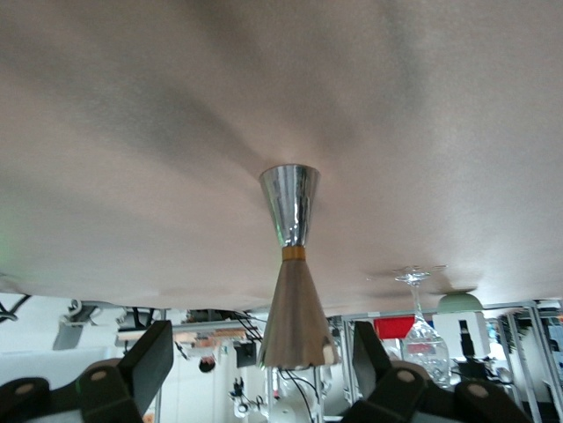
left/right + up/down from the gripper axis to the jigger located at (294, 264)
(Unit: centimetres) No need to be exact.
Right by 2cm; up by 3cm.
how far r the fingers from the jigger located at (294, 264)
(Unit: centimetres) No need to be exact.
About 5cm.
